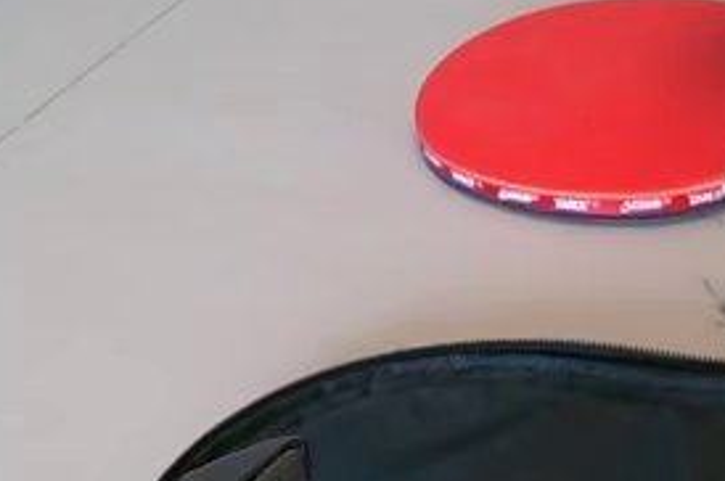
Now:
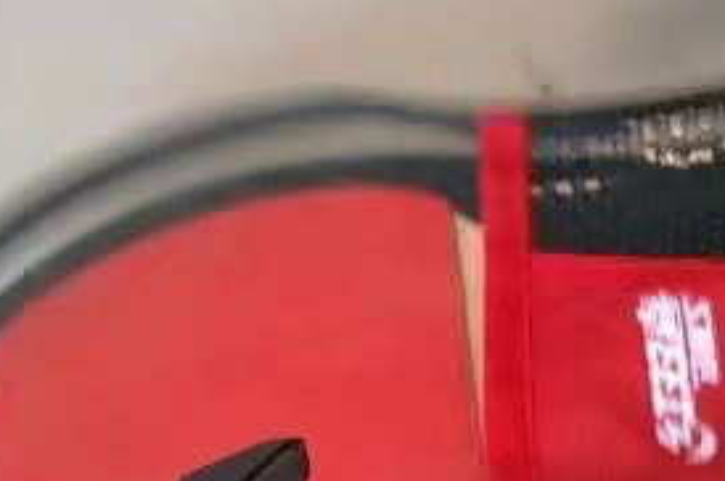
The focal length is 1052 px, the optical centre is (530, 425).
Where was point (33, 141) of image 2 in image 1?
[217, 316]
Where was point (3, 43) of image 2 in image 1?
[195, 230]
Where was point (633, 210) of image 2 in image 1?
out of view
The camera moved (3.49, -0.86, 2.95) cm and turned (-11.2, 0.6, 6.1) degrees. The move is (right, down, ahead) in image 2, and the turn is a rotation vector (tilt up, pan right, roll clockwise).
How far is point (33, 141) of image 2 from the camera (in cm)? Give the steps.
In image 1: (217, 316)
Lens distortion: small
With the camera's turn undone = (217, 316) rotated by (11.2, -0.6, -6.1) degrees = (171, 137)
Parallax in x = 171 − 33 = 138 px
Pixels from centre = 171 − 530 = -359 px
Depth = (focal length × move right − pixels from centre × move ahead) ÷ parallax = (1052 × 3.49 − (-359) × 2.95) ÷ 138 = (3671.48 − (-1059.05)) ÷ 138 = 4730.53 ÷ 138 = 34.3 cm
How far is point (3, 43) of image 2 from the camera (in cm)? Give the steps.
In image 1: (195, 230)
Lens distortion: small
With the camera's turn undone = (195, 230) rotated by (11.2, -0.6, -6.1) degrees = (133, 46)
Parallax in x = 133 − 3 = 130 px
Pixels from centre = 133 − 530 = -397 px
Depth = (focal length × move right − pixels from centre × move ahead) ÷ parallax = (1052 × 3.49 − (-397) × 2.95) ÷ 130 = (3671.48 − (-1171.15)) ÷ 130 = 4842.63 ÷ 130 = 37.3 cm
